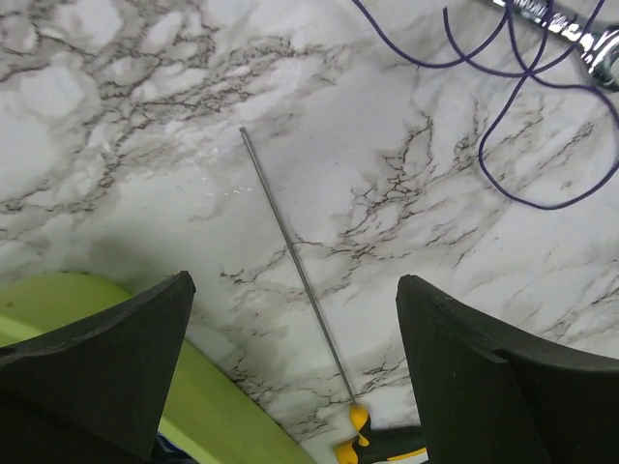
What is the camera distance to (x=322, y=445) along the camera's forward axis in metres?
0.292

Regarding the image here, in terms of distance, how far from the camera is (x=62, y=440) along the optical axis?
0.071 m

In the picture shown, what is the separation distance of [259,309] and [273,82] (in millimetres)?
135

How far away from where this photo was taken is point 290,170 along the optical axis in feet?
0.672

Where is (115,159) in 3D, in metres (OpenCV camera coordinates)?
(-0.107, -0.042, 0.205)

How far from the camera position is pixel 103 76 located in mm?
188

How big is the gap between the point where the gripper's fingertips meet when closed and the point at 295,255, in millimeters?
73

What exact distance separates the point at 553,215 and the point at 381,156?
10.4 centimetres

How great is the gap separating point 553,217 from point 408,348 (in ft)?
0.453

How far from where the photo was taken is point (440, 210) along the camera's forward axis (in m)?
0.211

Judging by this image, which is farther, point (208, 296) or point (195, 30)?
point (208, 296)

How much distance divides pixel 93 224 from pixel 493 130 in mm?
229

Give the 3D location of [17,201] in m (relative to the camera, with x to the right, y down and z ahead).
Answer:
(-0.170, -0.020, 0.216)

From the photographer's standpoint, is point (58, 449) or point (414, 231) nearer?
point (58, 449)

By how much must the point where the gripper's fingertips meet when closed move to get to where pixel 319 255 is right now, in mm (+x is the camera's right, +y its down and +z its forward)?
(11, -7, 76)

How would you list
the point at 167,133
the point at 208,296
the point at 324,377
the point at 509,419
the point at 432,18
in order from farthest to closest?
the point at 324,377 → the point at 208,296 → the point at 167,133 → the point at 432,18 → the point at 509,419

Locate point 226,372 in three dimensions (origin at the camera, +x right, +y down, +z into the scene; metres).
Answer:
(-0.060, 0.095, 0.264)

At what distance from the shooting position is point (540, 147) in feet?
0.642

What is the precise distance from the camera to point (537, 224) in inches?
8.40

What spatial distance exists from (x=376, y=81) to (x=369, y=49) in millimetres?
15

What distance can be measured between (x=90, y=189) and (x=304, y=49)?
141 millimetres

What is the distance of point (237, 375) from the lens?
10.43 inches

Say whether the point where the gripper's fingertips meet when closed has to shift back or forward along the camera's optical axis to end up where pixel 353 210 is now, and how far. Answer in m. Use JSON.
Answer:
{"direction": "forward", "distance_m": 0.064}

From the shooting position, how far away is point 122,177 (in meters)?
0.209

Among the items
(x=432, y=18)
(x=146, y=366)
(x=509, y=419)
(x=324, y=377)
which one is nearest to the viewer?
(x=509, y=419)

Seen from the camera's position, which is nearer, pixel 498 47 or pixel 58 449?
pixel 58 449

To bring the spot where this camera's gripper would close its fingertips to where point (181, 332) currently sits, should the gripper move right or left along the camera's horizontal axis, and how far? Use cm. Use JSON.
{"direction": "left", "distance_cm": 4.1}
